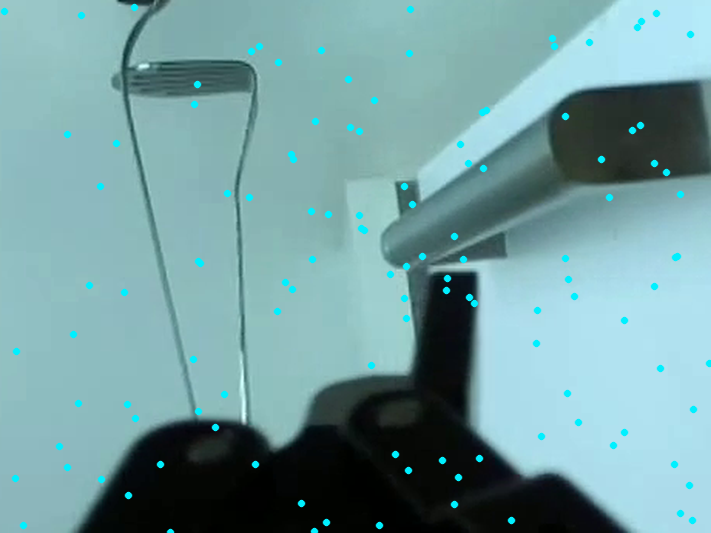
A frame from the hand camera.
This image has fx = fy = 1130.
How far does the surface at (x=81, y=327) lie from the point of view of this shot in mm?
760 mm
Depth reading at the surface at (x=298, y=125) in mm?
770 mm
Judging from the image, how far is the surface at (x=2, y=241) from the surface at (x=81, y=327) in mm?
75 mm
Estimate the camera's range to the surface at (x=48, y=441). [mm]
756 mm
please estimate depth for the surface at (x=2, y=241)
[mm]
761 mm
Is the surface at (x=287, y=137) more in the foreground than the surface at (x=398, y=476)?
no
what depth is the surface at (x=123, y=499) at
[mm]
108 mm
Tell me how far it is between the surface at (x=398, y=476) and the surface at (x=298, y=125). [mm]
672 mm
